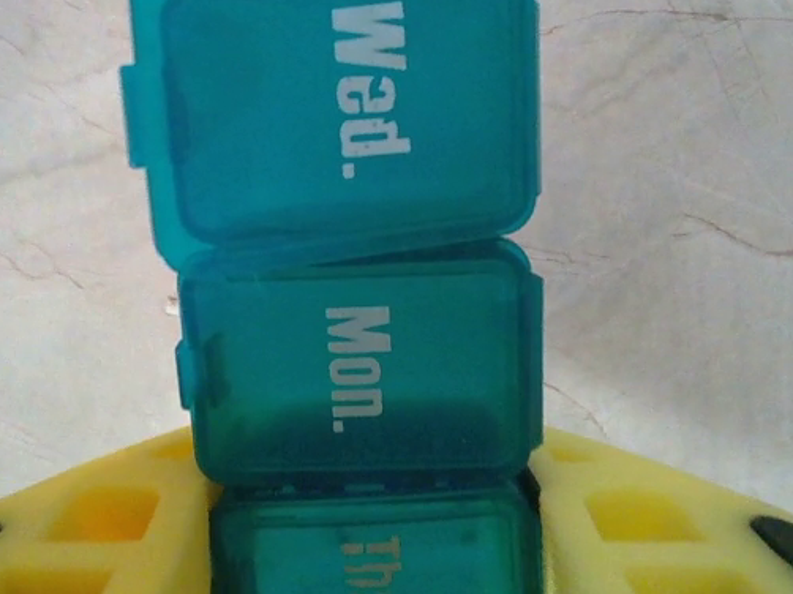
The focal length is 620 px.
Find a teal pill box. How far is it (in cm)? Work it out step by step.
Pixel: (332, 84)
Edge pixels: (125, 94), (536, 94)
Span in pixels = 536 − 125 = 411 px
Real span ≈ 4.2 cm
Depth = focal length × real span / span in pixels = 620 × 4.2 / 411 = 6.3 cm
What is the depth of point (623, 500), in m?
0.067
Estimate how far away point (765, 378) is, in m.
0.131
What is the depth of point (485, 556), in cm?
6.8
